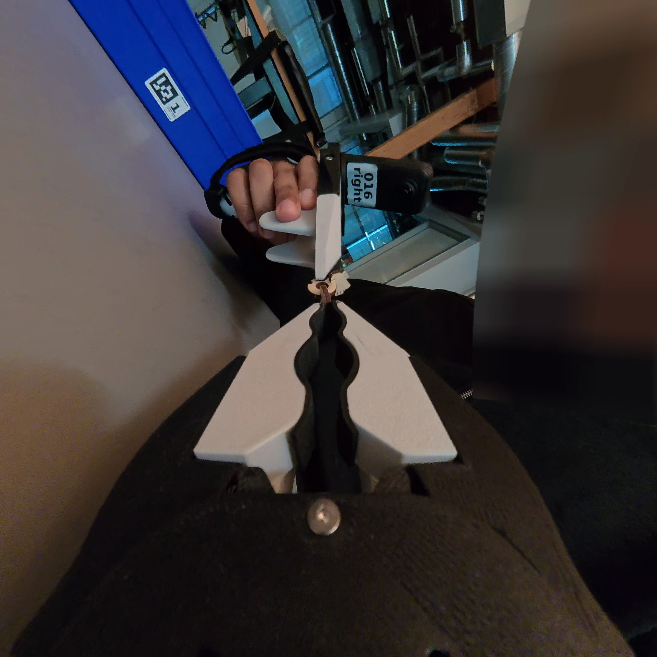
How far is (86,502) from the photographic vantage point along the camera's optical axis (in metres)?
0.09

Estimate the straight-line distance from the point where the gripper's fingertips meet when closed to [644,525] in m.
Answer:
0.26

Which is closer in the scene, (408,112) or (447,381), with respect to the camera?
(447,381)

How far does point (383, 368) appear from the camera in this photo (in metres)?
0.09

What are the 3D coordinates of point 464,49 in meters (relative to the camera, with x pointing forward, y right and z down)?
(2.240, 1.105, -2.268)

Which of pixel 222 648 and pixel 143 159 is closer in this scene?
pixel 222 648

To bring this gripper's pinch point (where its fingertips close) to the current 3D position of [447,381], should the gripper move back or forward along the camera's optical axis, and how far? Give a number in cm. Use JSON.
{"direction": "forward", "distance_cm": 15.6}

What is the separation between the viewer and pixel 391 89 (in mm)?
3897

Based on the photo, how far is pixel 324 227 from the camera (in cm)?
17.7

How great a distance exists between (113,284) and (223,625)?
0.15 meters

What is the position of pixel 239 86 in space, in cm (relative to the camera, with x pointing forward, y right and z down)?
(344.9, -111.5, -302.5)

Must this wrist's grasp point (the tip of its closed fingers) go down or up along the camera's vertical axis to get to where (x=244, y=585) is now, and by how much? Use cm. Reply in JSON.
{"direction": "down", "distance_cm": 5.4}

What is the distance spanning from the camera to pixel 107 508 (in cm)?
5.5

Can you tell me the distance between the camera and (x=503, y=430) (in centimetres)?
25.7

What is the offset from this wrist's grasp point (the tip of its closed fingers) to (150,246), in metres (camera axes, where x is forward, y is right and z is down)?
(0.037, -0.123, -0.042)

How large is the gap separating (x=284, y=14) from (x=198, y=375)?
7493mm

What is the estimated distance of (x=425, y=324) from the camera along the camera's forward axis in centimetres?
36.2

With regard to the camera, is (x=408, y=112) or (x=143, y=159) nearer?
(x=143, y=159)

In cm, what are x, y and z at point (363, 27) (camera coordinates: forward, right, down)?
(391.8, 49.9, -428.2)

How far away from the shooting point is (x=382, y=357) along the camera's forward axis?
0.09 metres

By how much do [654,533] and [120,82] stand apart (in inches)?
23.71

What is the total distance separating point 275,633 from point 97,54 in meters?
0.45

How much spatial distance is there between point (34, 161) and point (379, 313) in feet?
1.12

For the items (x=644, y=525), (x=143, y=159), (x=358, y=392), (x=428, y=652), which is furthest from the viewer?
(x=143, y=159)

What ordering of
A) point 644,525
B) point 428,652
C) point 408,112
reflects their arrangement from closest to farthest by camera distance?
point 428,652, point 644,525, point 408,112

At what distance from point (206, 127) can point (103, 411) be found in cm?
37.3

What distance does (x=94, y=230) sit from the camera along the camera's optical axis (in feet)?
0.49
